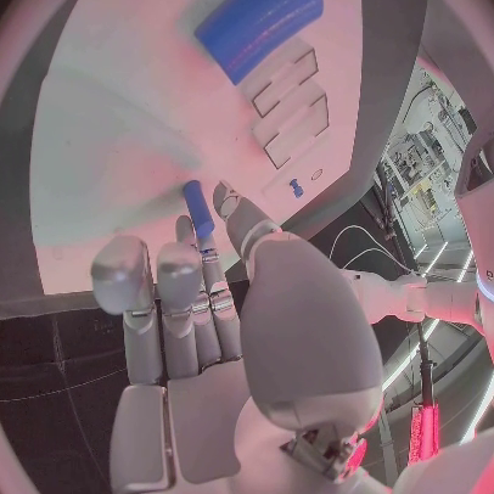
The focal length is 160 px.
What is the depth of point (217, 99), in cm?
9.1
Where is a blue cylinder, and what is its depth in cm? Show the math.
Pixel: (202, 219)
Opposite edges: (189, 181), (207, 236)
Size in the image = √((207 − 189)² + (236 − 181)²) = 58 px
Physical size ≈ 4.3 cm
Distance from the camera = focal length × physical size / size in the image = 160 × 4.3 / 58 = 11.9 cm
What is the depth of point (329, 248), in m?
0.726
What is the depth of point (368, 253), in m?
0.662
